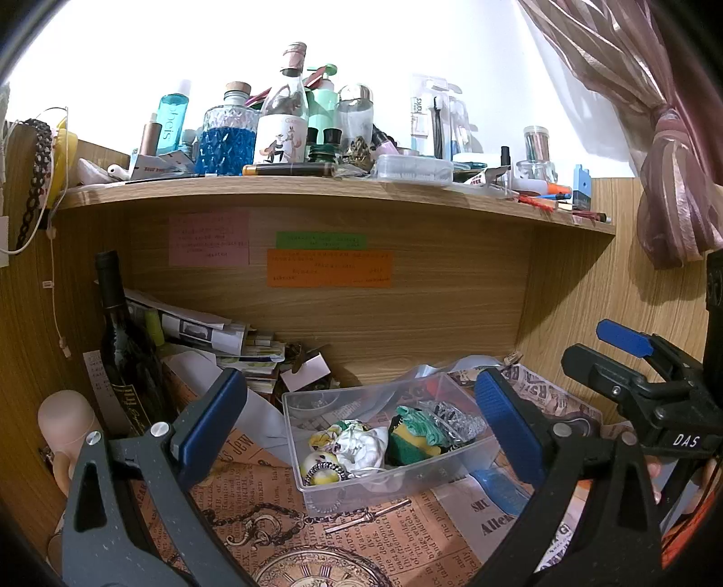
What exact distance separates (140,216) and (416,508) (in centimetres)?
58.7

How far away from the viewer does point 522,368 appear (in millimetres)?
530

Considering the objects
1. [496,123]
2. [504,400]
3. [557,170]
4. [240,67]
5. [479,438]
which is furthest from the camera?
[496,123]

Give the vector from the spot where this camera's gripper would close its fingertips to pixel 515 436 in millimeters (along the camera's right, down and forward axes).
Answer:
(49, 11, -61)

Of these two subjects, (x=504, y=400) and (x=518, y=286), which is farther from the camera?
(x=518, y=286)

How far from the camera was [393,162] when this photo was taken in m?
0.20

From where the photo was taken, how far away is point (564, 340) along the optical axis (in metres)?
0.42

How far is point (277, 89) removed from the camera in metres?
0.22

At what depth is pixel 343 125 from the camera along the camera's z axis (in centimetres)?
30.0

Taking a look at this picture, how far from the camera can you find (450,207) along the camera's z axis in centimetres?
24.7

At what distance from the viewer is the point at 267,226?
40.8cm

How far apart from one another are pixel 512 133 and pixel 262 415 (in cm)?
68.9

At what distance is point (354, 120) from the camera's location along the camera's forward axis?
0.30 m

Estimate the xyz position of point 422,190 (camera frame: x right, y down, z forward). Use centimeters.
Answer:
(5.2, -8.8, 22.5)

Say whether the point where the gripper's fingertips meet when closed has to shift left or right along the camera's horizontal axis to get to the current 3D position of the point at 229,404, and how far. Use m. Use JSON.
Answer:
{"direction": "left", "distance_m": 0.047}

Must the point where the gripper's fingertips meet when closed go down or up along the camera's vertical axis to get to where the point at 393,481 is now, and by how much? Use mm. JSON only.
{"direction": "down", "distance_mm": 159}

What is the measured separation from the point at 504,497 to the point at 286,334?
0.42 m

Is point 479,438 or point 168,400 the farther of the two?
point 479,438

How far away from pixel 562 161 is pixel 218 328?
636 mm

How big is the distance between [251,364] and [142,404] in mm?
160

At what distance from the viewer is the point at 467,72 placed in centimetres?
41.0

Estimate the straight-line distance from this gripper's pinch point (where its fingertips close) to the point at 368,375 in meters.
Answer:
0.40

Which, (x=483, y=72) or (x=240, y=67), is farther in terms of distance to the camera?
(x=483, y=72)

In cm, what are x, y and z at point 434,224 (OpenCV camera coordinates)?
(12.6, -11.8, 46.1)

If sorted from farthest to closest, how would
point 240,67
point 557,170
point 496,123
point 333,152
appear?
point 496,123
point 557,170
point 240,67
point 333,152

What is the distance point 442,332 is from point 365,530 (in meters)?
0.38

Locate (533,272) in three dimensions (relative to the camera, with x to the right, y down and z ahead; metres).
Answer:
(0.364, -0.040, 0.508)
